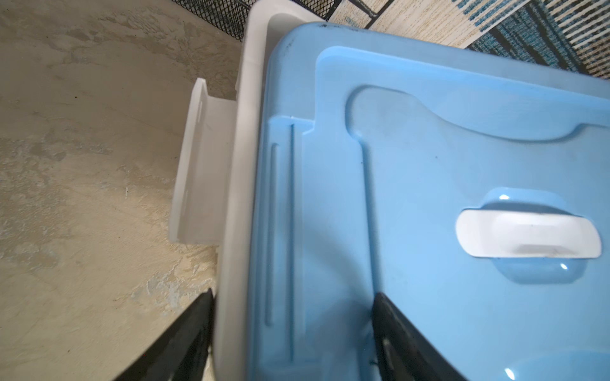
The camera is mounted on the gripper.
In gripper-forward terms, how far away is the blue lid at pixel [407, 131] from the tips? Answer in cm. 6.8 centimetres
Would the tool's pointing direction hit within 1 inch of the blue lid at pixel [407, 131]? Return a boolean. false
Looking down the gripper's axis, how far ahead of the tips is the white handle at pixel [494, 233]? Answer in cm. 4.1 centimetres
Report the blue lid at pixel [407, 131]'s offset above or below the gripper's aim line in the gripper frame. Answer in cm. 5.6 centimetres up
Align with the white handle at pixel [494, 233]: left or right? right
